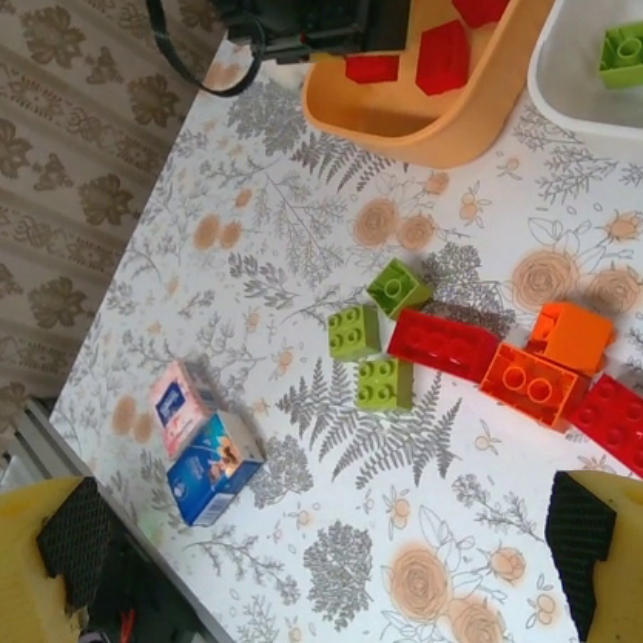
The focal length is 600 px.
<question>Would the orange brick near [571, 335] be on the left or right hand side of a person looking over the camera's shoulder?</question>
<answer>Right.</answer>
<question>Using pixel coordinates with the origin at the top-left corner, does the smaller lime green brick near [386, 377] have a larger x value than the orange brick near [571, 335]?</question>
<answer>No.</answer>
